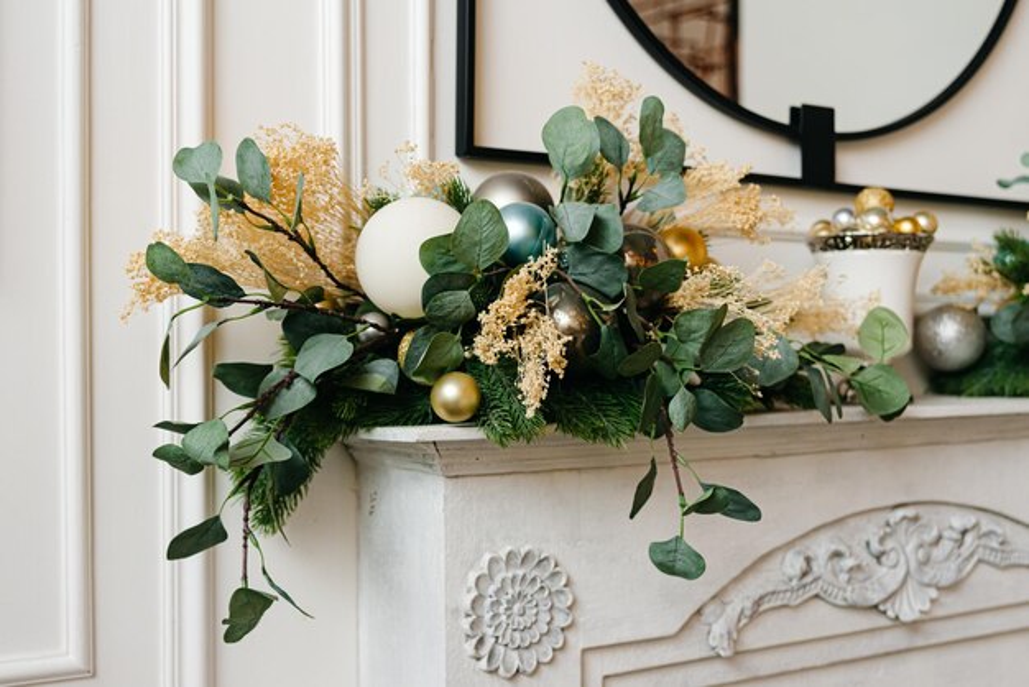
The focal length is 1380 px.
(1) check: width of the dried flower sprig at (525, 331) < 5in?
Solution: Yes
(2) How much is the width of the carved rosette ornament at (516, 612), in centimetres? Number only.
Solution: 12.1
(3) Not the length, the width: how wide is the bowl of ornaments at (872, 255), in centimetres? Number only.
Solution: 12.6
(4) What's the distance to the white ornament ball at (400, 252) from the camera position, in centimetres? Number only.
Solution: 120.7
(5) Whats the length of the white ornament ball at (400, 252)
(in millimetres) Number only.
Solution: 103
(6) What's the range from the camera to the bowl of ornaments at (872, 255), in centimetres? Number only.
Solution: 151.0
